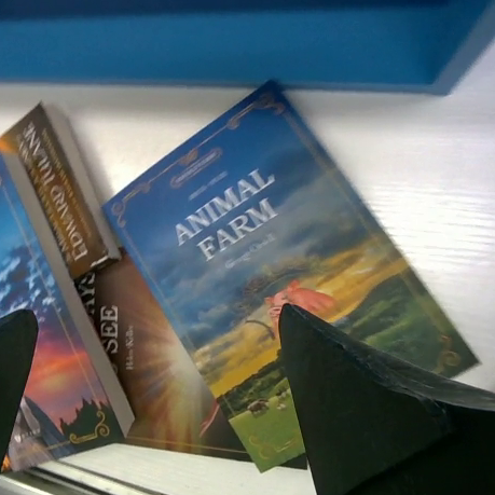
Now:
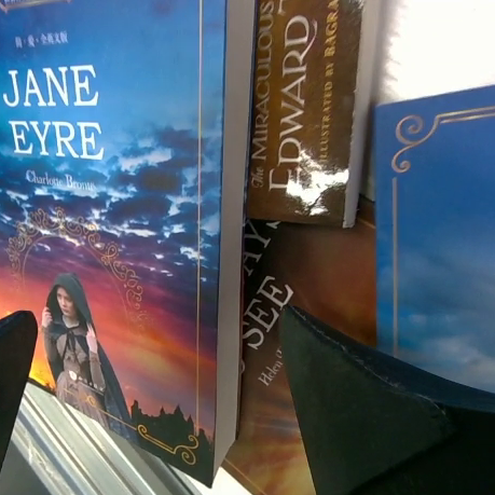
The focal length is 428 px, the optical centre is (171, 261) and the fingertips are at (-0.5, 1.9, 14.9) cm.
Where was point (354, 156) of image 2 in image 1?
[102, 228]
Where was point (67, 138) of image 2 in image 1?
out of view
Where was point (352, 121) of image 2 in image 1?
[92, 215]
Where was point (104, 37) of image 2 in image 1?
out of view
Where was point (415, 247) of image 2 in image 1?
[146, 251]
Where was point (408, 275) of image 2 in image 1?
[150, 264]
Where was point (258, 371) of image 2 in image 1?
[124, 364]
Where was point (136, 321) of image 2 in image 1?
[39, 361]
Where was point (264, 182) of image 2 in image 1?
[72, 258]
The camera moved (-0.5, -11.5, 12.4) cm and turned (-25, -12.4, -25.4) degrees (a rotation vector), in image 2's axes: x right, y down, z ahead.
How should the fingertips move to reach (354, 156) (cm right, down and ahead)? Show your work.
In image 1: (102, 228)
Lens distortion: small
Without the rotation = (102, 228) rotated by (25, 12.4, 25.4) degrees = (260, 17)
Disparity in y = 17 - 156 = -139 px
Pixels from centre = 17 - 261 = -244 px
Depth = (focal length * move down - pixels from centre * move ahead) / disparity = (428 * (-11.5) - (-244) * 12.4) / (-139) = (-4922 - (-3025.6)) / (-139) = -1896.4 / (-139) = 13.6 cm
Right of the camera = (x - centre x) * depth / focal length = (354 - 171) * 13.6 / 428 = 5.8 cm
Down from the camera = (y - centre y) * depth / focal length = (156 - 261) * 13.6 / 428 = -3.3 cm
Offset = (right, down, depth) - fingertips = (5.8, -3.3, 13.6) - (-0.5, 1.9, 14.9) = (6.3, -5.2, -1.3) cm
Between the fingers? no
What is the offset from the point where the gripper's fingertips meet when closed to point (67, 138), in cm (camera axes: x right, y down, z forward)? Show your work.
In image 1: out of view, so can't triangulate
Depth: about 16.4 cm
Right of the camera = (x - centre x) * depth / focal length = (67 - 171) * 16.4 / 428 = -4.0 cm
Down from the camera = (y - centre y) * depth / focal length = (138 - 261) * 16.4 / 428 = -4.7 cm
Offset = (right, down, depth) - fingertips = (-4.0, -4.7, 16.4) - (-0.5, 1.9, 14.9) = (-3.5, -6.6, 1.5) cm
Between the fingers? no
